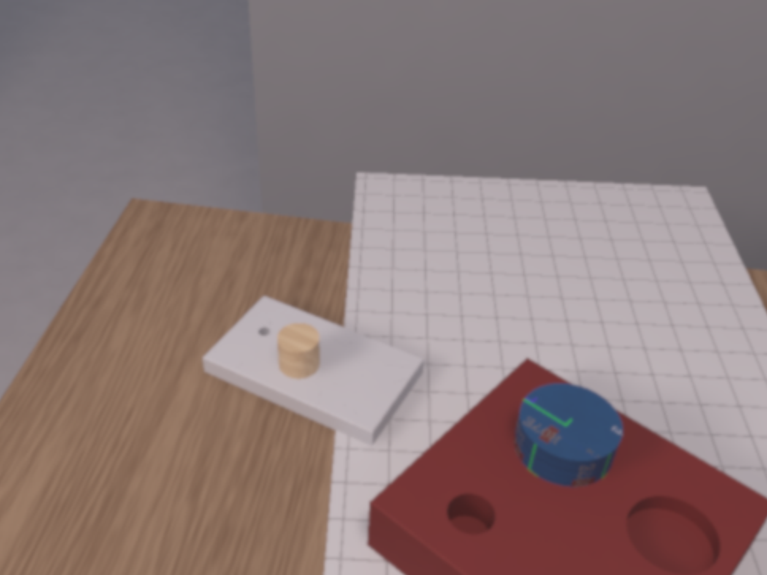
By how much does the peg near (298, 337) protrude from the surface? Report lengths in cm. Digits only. 1.7
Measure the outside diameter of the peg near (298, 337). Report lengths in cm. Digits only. 1.9
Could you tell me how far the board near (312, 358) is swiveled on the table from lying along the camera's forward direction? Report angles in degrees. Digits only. 64
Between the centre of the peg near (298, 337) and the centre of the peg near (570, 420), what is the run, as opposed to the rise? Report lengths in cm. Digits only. 12.3
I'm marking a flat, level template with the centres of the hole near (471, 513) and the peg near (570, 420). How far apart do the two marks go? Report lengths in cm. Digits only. 5.0
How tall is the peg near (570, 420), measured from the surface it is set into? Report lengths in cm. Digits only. 1.5
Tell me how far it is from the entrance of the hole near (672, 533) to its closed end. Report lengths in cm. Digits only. 0.8
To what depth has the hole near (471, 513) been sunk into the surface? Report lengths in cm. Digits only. 1.4
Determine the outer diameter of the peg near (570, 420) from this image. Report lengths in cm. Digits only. 3.8
